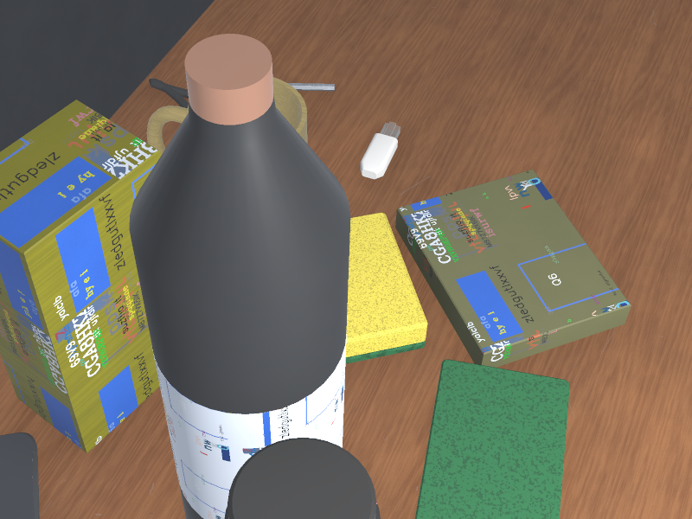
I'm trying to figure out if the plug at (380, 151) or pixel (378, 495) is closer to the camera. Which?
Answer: Pixel (378, 495).
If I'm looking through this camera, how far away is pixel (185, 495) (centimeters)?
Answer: 55.9cm.
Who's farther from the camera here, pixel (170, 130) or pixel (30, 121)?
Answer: Looks like pixel (30, 121).
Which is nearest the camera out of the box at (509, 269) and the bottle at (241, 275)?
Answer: The closer one is the bottle.
